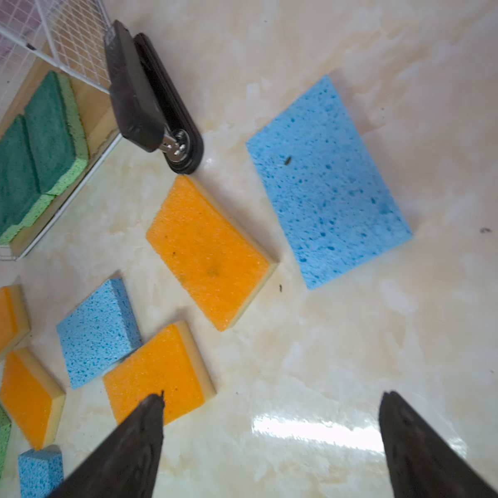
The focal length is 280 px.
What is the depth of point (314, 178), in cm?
19.7
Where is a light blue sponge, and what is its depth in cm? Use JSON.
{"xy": [99, 336], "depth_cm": 30.2}
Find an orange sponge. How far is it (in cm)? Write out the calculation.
Pixel: (166, 367)
Edge pixels: (139, 348), (175, 419)
Size in pixels = √((175 - 139)² + (419 - 348)²) = 80 px
Real size ≈ 6.8 cm
Distance from the camera = focal length × real size / size in pixels = 280 × 6.8 / 80 = 23.8 cm
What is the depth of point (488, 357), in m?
0.162
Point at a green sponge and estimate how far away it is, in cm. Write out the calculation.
Pixel: (58, 142)
Edge pixels: (43, 80), (68, 186)
Size in pixels = √((68 - 43)² + (186 - 80)²) = 109 px
Real size ≈ 11.9 cm
Distance from the camera = focal length × real size / size in pixels = 280 × 11.9 / 109 = 30.6 cm
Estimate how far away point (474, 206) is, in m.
0.166
